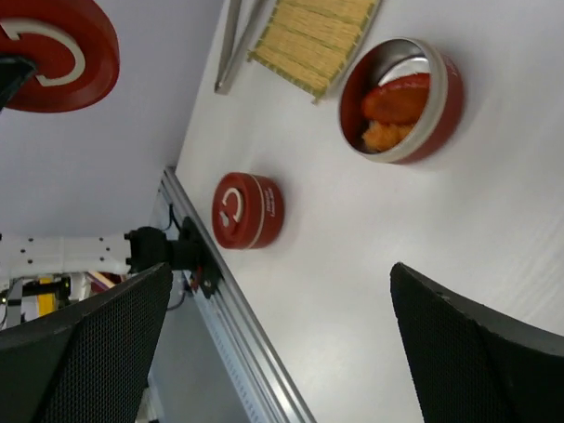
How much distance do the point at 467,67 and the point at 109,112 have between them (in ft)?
2.431

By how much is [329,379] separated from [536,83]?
0.383 metres

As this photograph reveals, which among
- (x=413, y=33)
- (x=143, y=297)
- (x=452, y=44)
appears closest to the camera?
(x=143, y=297)

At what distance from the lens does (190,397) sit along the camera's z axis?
77.2cm

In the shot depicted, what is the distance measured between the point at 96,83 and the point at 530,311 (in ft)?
1.247

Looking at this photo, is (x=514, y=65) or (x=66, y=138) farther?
(x=66, y=138)

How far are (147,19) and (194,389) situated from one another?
770 mm

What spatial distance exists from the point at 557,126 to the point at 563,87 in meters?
0.029

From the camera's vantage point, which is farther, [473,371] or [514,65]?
[514,65]

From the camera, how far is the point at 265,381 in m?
0.558

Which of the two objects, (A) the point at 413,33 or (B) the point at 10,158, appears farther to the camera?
(B) the point at 10,158

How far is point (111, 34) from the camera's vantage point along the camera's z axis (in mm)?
254

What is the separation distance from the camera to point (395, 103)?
13.29 inches

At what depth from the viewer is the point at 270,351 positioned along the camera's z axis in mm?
550

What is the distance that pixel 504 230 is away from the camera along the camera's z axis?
298 mm

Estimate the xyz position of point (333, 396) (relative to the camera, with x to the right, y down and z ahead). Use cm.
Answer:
(6.3, 22.9, 44.4)

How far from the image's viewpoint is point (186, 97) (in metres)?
0.876

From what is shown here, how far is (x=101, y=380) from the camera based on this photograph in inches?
3.61

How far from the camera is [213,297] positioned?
705 mm

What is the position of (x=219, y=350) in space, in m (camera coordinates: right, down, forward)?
(-0.116, 0.260, 0.675)

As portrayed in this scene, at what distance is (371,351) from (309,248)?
153 mm

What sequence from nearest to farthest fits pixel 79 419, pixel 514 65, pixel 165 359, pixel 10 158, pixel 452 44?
1. pixel 79 419
2. pixel 514 65
3. pixel 452 44
4. pixel 10 158
5. pixel 165 359

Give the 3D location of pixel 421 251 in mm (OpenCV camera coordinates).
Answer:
(139, 40, 359)
